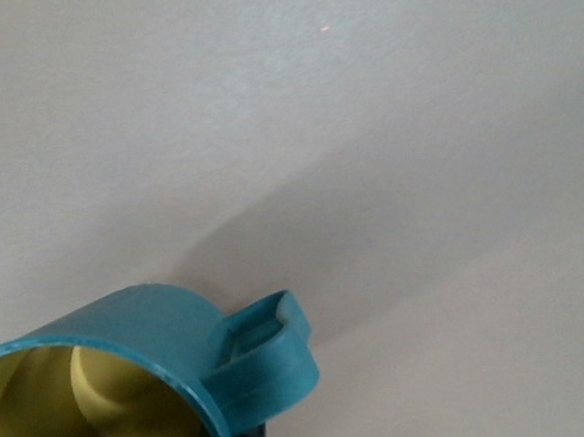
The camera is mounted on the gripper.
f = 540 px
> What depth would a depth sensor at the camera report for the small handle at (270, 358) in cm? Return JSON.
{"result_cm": 14.3}
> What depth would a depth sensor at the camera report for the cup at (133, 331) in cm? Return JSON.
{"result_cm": 14.3}
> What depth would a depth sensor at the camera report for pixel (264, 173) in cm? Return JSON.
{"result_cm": 25.6}
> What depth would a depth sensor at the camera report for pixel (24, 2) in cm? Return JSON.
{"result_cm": 23.7}
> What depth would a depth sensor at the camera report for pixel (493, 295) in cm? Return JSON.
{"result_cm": 27.5}
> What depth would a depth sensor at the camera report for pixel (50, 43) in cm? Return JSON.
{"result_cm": 24.0}
